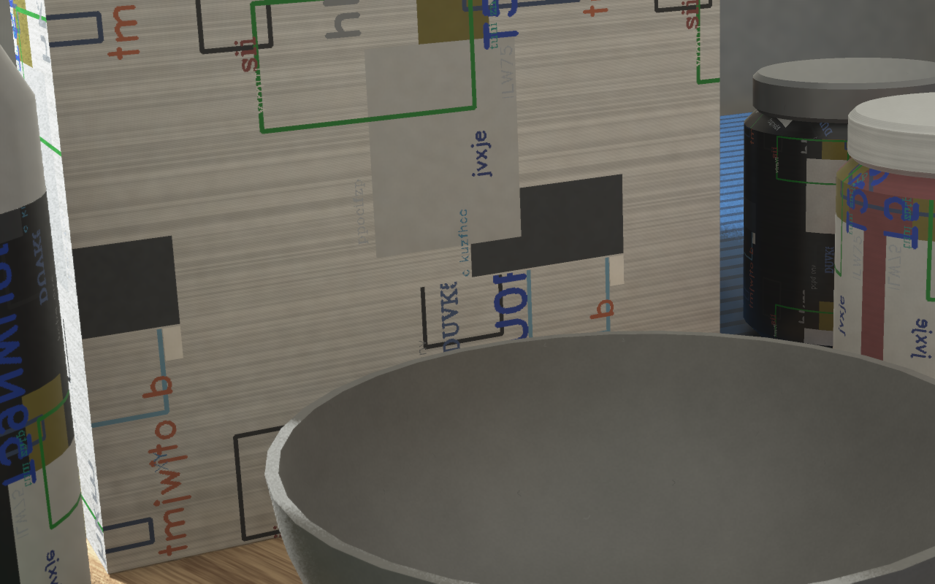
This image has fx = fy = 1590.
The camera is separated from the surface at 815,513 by 41.0cm.
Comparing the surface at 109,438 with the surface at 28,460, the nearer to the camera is the surface at 28,460.
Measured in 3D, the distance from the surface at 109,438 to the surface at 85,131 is 8.6cm.
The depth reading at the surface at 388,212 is 46.0cm.
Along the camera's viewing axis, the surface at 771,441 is 42.5cm out.
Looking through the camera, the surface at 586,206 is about 48.7cm away.
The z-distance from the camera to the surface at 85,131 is 41.7cm.
